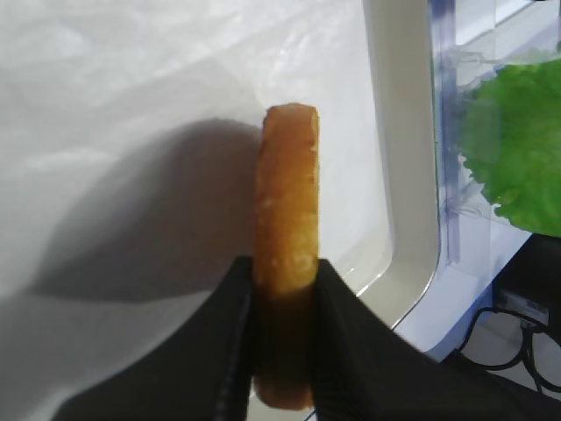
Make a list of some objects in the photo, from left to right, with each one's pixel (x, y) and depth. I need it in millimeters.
1. clear plastic container: [498, 155], 264 mm
2. green leafy lettuce: [510, 128], 257 mm

